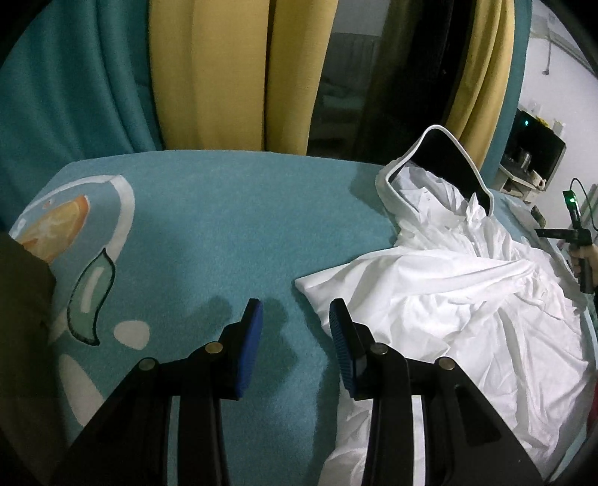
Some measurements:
What's the camera depth reading for point (373, 183), in cm? Answer: 31.5 cm.
please estimate depth for point (144, 228)
Answer in cm. Answer: 19.0 cm.
Judging by depth only, is point (164, 343) nearer to the viewer than point (152, 144)? Yes or no? Answer: Yes.
Depth of point (275, 402) from the viewer, in cm? Answer: 11.7 cm.
depth from camera for point (322, 272)
Answer in cm. Answer: 18.1 cm.
Say the depth of point (142, 304). Answer in cm. Answer: 14.1 cm.
